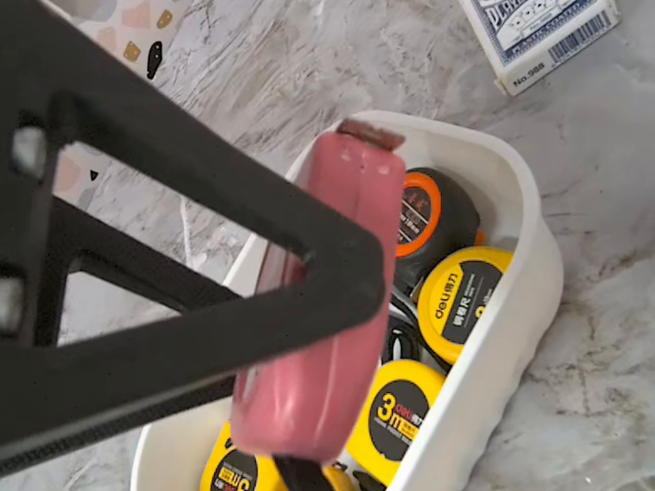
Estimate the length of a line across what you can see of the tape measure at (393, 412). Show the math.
Real size ≈ 5.3 cm
Endpoints: (365, 469), (418, 362)
Apparent size = √((418 - 365)² + (469 - 362)²) = 119 px
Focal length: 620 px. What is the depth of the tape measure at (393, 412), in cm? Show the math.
Distance = focal length · real size / apparent size = 620 · 5.3 / 119 = 27.6 cm
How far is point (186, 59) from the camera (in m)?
0.696
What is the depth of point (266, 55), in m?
0.582
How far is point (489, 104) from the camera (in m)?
0.376
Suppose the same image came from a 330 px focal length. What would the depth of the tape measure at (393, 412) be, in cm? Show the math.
Distance = focal length · real size / apparent size = 330 · 5.3 / 119 = 14.7 cm
